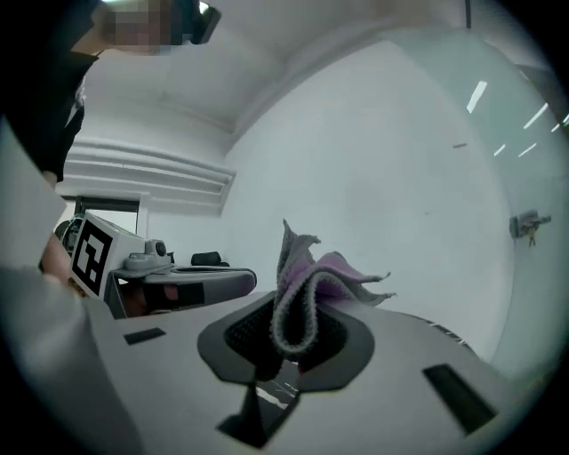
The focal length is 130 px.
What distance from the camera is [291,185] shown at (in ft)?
3.143

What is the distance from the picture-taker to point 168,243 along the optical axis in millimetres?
1217

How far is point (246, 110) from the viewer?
5.599 feet

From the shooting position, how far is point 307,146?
874 mm

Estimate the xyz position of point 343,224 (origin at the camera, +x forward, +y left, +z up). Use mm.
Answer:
(711, -305, 9)

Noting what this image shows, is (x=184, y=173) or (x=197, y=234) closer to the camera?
(x=184, y=173)

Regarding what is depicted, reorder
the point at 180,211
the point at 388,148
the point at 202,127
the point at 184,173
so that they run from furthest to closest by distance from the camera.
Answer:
the point at 202,127
the point at 180,211
the point at 184,173
the point at 388,148

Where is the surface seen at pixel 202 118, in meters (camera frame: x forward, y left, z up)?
(1.608, 1.392, 1.740)

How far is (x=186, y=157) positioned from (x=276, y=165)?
3.065ft

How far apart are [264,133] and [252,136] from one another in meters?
0.252

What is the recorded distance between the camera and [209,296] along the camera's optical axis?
99 millimetres

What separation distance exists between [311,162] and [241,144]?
117.7 centimetres

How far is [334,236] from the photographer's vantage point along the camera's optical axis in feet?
2.428

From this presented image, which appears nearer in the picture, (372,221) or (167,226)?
(372,221)

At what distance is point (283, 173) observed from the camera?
1014mm

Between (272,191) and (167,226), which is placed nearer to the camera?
(272,191)

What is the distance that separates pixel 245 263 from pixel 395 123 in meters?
1.587

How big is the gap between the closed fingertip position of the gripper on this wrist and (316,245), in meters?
0.730

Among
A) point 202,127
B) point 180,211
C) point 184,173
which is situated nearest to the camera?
point 184,173

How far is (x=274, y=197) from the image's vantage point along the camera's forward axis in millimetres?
1065

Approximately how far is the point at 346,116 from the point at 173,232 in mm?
1969

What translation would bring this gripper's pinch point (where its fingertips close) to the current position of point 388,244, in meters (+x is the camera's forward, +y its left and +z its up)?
(0.447, -0.488, -0.037)

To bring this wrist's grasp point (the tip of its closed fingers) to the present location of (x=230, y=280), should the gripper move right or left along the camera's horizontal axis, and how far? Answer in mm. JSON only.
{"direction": "left", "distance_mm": 47}

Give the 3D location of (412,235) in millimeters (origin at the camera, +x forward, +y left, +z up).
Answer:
(485, -564, -45)

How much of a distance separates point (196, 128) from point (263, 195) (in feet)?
5.675

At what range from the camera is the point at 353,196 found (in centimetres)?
68.0

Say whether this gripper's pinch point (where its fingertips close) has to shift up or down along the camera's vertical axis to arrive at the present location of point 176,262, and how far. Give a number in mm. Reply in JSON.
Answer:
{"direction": "down", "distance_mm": 359}
